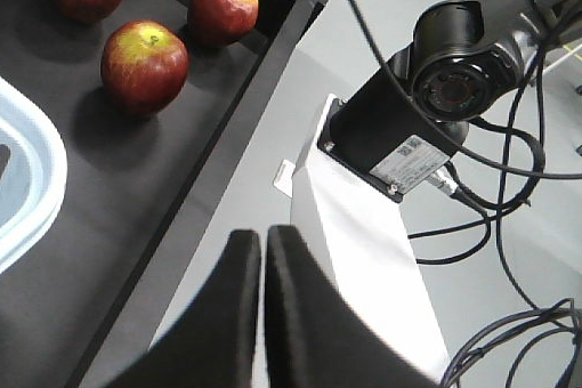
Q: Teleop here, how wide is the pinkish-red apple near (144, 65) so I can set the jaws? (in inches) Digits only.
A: 3.1
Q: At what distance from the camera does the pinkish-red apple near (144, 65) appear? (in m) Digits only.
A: 0.470
